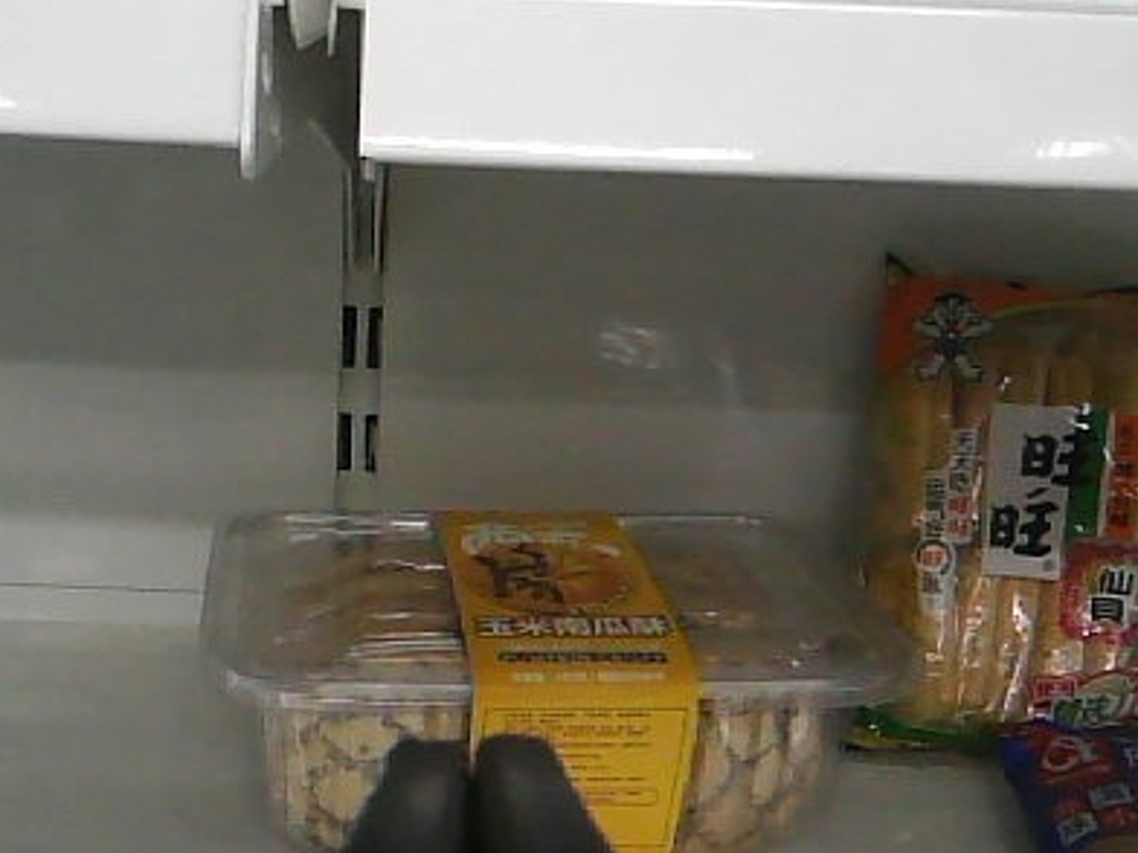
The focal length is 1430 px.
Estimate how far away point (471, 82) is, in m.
0.23
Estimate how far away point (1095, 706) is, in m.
0.58
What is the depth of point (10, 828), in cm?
51.5
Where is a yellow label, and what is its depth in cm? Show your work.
Location: (582, 662)
Endpoints: (474, 708), (695, 673)
Span in the image = sqrt((695 - 474)^2 + (708 - 673)^2) = 224 px
Physical span ≈ 7.1 cm
Depth = focal length * physical span / span in the image = 1430 * 7.1 / 224 = 45.3 cm
